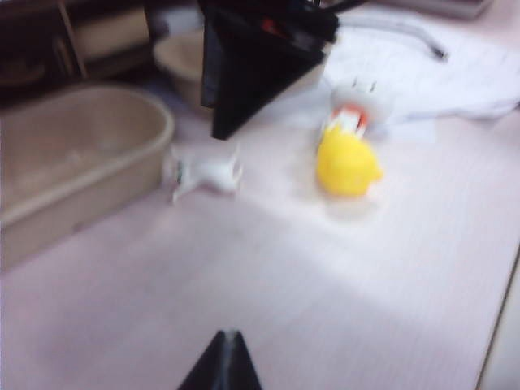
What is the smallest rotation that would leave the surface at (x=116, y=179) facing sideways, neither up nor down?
17°.
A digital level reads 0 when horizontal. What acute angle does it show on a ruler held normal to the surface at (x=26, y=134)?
12°.
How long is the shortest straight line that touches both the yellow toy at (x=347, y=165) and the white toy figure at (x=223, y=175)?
0.058 m.
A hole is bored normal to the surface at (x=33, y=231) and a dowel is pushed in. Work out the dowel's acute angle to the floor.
19°.
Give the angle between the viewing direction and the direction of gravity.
47°.
